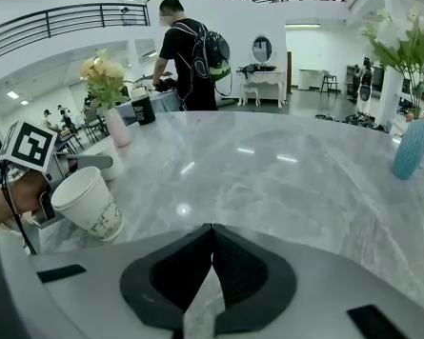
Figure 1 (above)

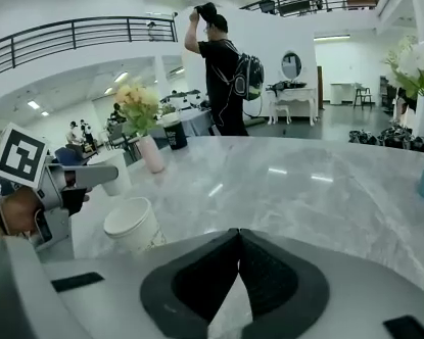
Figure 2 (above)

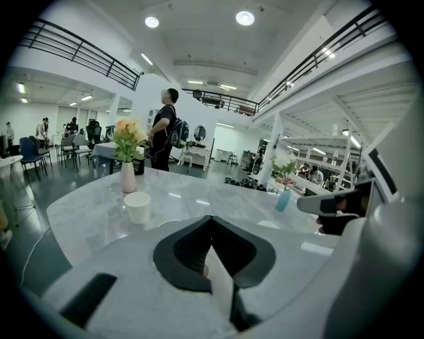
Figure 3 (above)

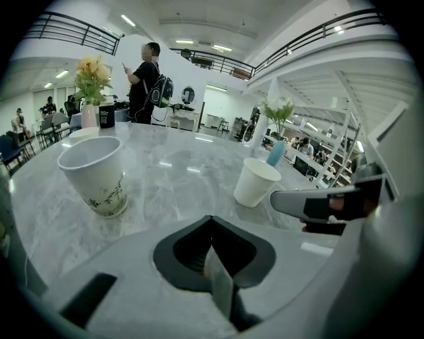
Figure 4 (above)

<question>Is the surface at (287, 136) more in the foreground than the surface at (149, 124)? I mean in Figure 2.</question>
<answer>No</answer>
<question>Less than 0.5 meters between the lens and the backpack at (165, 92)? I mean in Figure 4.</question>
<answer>No</answer>
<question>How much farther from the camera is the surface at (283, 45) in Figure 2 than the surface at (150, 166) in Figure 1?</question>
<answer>2.08 meters</answer>
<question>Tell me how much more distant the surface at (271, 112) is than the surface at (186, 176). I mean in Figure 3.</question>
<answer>2.17 meters</answer>
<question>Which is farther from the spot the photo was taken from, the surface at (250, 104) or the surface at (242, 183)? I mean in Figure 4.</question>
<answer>The surface at (250, 104)</answer>
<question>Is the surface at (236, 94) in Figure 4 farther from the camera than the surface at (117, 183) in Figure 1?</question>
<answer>Yes</answer>
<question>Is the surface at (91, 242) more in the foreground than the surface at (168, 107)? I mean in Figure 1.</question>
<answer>Yes</answer>
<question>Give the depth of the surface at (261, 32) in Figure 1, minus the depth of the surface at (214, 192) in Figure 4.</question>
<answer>1.97 meters</answer>
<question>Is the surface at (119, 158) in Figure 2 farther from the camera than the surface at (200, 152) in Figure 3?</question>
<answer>No</answer>
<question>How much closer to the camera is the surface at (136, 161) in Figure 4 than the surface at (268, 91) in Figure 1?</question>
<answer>2.52 meters</answer>
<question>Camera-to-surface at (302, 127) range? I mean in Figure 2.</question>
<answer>2.58 meters</answer>
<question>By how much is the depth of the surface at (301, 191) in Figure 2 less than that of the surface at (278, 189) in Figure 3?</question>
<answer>2.07 meters</answer>
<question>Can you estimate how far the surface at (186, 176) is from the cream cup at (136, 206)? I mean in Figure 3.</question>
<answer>0.46 meters</answer>
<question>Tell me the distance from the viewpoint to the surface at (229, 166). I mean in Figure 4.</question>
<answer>0.30 meters</answer>
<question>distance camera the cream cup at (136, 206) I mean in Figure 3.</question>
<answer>0.21 meters</answer>
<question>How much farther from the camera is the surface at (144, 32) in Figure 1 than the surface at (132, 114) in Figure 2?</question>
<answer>2.55 meters</answer>
